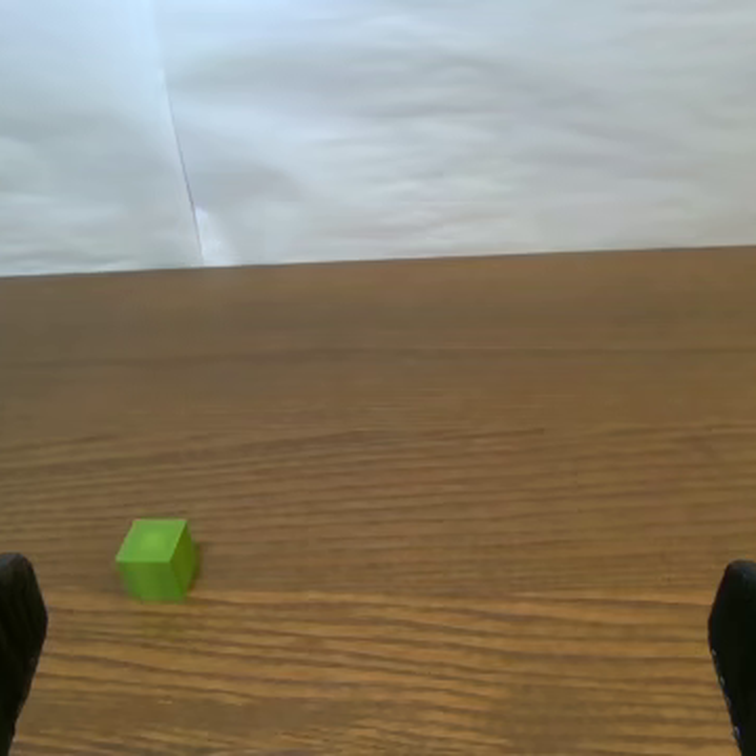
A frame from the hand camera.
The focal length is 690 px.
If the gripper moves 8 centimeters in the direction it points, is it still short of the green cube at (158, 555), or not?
Yes.
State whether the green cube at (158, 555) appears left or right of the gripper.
Left.
